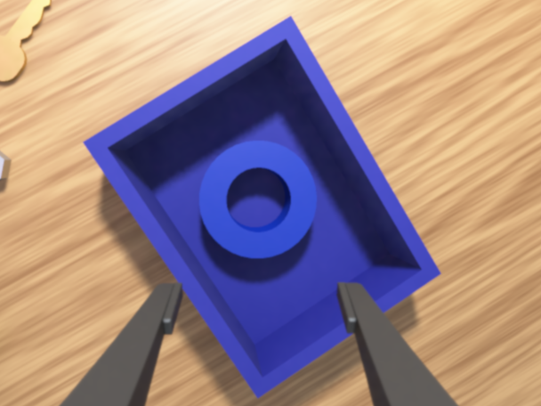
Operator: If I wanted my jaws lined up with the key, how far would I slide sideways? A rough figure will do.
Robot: Left by 12 centimeters.
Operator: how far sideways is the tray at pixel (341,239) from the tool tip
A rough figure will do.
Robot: Right by 4 centimeters.
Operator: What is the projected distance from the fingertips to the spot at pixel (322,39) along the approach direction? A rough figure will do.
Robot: 16 centimeters.
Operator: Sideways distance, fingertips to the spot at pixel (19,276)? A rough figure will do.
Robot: Left by 12 centimeters.
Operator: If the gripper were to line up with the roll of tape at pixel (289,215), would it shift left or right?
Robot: Right.
